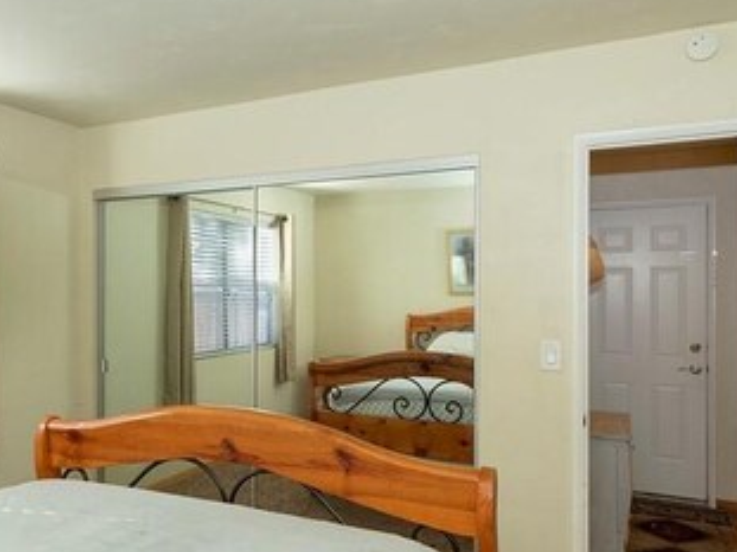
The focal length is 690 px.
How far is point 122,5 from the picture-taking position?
2326 mm

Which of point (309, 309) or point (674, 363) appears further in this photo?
point (674, 363)

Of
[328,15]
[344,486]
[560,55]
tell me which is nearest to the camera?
[344,486]

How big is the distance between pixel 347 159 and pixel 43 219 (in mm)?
1774

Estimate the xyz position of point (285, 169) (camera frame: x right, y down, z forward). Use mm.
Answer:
(-443, -544, 3505)

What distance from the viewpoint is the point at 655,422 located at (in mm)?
5113

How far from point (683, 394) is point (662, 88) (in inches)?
110

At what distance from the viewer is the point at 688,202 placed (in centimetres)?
507

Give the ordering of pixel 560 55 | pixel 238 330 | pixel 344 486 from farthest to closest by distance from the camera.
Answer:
1. pixel 238 330
2. pixel 560 55
3. pixel 344 486

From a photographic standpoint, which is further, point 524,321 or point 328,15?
point 524,321

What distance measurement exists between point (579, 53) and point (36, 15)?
2152 millimetres

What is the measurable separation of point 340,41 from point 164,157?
1.43m

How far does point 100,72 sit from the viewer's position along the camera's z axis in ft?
9.78

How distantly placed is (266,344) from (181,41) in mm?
1590

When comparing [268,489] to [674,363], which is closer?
[268,489]

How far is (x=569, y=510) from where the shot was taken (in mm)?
2972

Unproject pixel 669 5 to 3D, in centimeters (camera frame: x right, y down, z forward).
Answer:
(102, -94, 265)

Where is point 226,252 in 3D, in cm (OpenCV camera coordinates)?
(-79, -13, 365)

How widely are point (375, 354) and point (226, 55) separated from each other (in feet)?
5.09

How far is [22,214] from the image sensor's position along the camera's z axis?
11.6 ft

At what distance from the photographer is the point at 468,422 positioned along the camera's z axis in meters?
3.19

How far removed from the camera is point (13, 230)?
137 inches

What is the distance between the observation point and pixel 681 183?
16.7 ft
